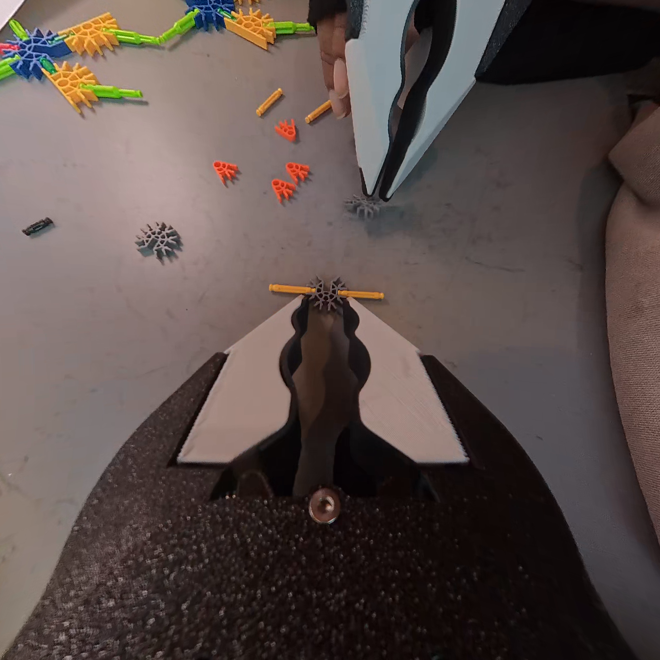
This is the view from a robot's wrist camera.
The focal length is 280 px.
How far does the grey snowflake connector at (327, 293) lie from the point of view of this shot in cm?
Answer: approx. 15.5 cm
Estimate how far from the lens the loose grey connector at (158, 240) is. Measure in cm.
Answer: approx. 15.7 cm
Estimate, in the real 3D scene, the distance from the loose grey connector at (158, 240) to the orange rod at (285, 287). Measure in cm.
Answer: approx. 7.8 cm
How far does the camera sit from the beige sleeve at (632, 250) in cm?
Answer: approx. 15.3 cm
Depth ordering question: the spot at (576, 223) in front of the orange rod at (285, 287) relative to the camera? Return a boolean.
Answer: false
